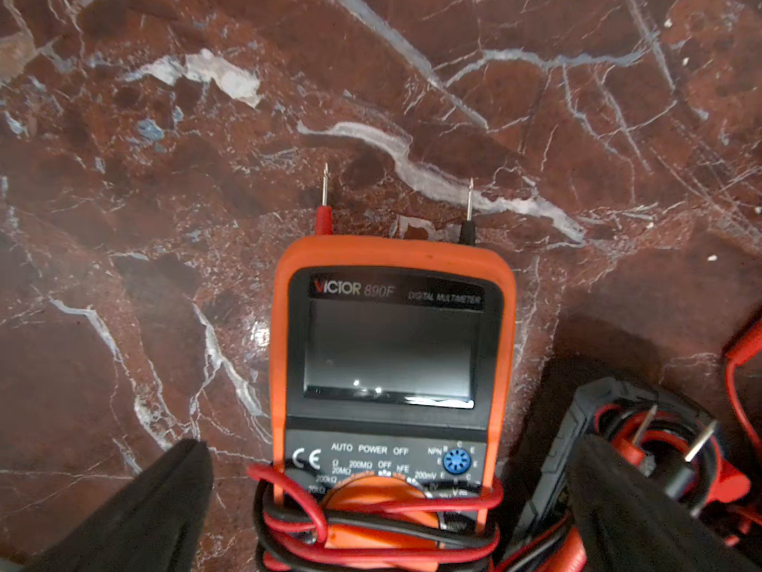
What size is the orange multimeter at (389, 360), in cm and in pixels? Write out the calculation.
Real size: about 8.3 cm
Edge pixels: (382, 494), (397, 239)
Apparent size = sqrt((397 - 382)^2 + (494 - 239)^2) = 255 px
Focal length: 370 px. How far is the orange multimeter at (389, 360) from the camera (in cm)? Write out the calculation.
Depth = focal length * real size / apparent size = 370 * 8.3 / 255 = 12.0 cm
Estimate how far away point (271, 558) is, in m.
0.131
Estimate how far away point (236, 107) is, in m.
0.152
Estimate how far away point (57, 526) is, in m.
0.178
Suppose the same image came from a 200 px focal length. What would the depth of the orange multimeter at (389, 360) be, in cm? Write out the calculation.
Depth = focal length * real size / apparent size = 200 * 8.3 / 255 = 6.5 cm
